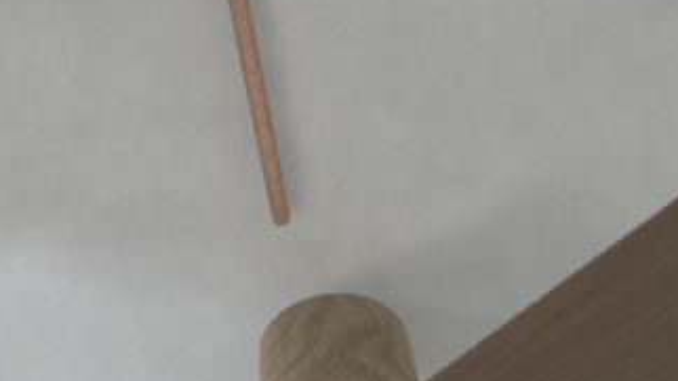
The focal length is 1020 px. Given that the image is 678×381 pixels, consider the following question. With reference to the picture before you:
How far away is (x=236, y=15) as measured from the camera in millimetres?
195

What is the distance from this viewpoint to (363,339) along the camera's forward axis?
0.227 meters

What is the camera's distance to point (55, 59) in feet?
0.658

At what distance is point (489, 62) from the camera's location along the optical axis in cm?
21.0

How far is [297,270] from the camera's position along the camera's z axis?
0.769 feet

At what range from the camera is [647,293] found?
1078 mm

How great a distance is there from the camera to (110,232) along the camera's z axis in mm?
224

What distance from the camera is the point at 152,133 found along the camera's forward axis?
0.212 metres
